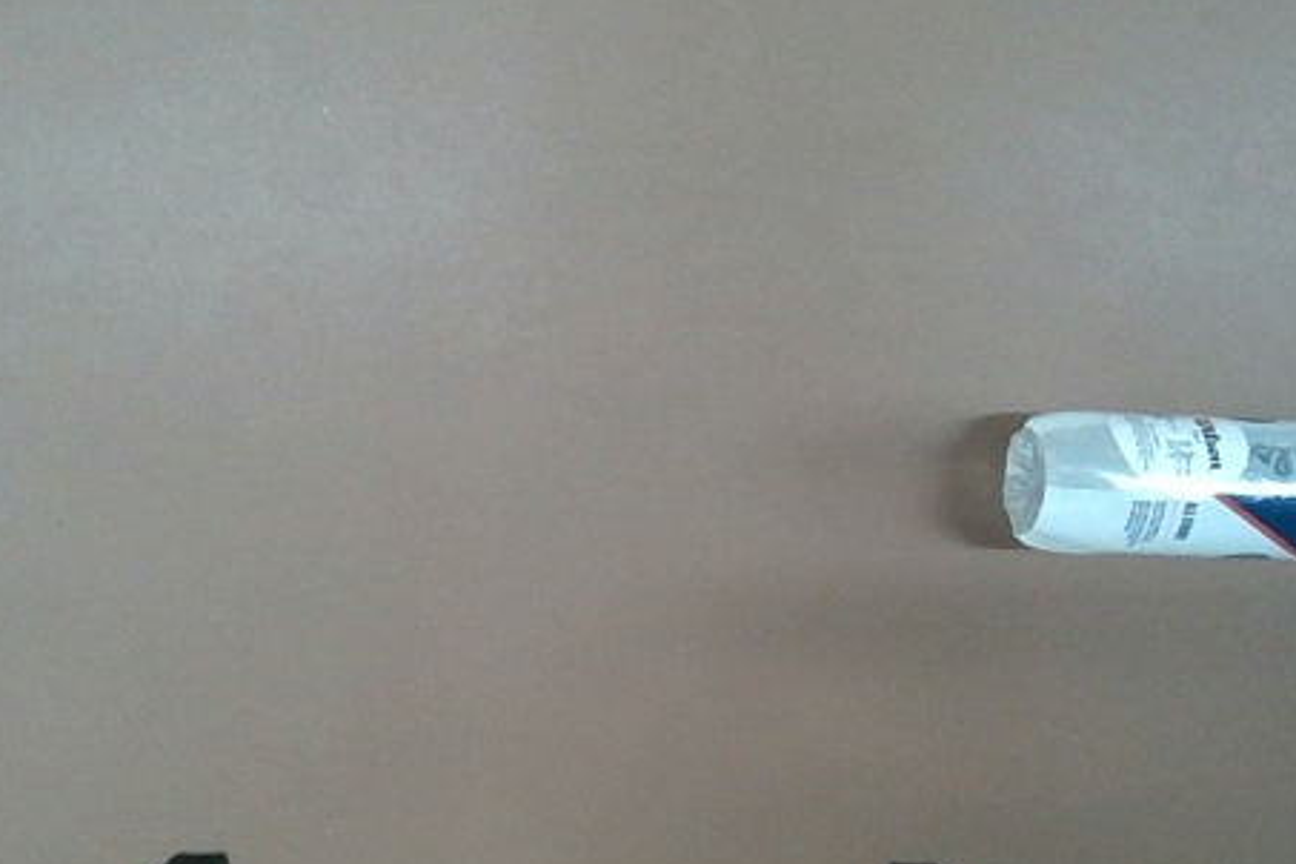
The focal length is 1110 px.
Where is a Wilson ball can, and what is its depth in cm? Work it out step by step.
Pixel: (1228, 493)
Edge pixels: (1230, 556), (1235, 422)
Apparent size = √((1235 - 1230)² + (556 - 422)²) = 134 px
True size ≈ 6.9 cm
Distance = focal length × true size / apparent size = 1110 × 6.9 / 134 = 57.2 cm
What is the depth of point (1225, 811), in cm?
66.5
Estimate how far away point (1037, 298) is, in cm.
60.7
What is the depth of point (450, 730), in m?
0.64
